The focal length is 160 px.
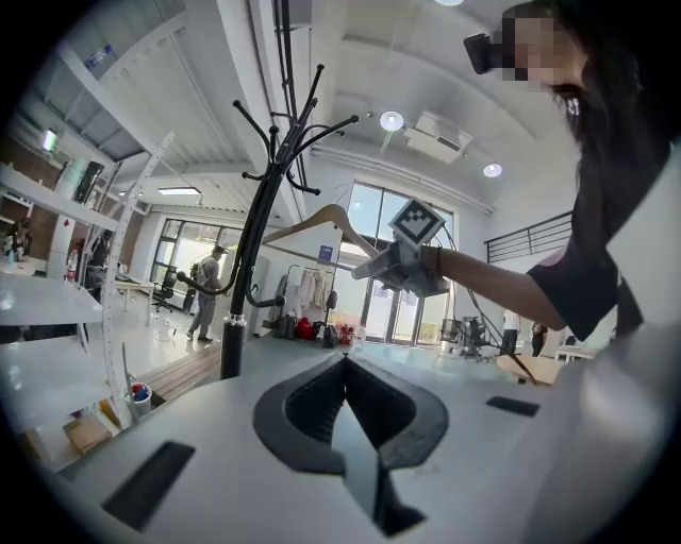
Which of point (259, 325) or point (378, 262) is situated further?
point (259, 325)

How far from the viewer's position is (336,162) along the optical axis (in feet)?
13.54

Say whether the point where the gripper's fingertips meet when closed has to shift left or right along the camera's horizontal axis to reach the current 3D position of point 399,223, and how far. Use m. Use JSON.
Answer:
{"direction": "right", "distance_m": 0.085}

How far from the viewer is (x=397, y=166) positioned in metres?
3.89

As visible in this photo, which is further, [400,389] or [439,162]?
[439,162]

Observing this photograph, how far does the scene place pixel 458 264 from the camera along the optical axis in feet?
0.81

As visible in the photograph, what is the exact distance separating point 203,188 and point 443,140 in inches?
213.57

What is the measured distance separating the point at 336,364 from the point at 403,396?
1.73 inches

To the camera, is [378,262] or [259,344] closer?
[378,262]

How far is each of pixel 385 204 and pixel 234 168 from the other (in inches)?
151.93

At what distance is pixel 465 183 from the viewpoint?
13.726 ft

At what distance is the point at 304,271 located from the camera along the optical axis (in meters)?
3.49

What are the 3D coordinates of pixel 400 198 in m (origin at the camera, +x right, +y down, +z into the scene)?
(1.770, -2.310, 4.520)

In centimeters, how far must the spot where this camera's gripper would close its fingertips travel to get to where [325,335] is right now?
335.2

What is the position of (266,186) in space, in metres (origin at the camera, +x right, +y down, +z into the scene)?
(-0.189, -0.215, 0.348)

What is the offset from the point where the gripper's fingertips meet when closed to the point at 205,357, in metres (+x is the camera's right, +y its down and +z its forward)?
(-1.886, 1.109, 1.543)

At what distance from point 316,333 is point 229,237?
3475mm

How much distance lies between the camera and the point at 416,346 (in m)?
4.07

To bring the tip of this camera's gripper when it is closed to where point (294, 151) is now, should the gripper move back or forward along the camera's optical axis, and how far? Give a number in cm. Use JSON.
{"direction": "forward", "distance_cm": 25.9}

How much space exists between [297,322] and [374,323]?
1927mm

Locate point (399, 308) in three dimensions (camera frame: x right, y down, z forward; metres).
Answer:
(1.530, 0.967, 4.158)

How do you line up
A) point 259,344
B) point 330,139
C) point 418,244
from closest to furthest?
point 418,244
point 259,344
point 330,139

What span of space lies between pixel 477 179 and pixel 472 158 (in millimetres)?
966

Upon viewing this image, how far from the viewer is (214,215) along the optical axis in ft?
11.91

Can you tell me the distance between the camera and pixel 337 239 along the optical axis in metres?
3.81

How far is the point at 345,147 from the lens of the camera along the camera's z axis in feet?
12.52

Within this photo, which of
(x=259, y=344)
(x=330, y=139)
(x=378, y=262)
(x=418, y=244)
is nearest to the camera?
(x=418, y=244)
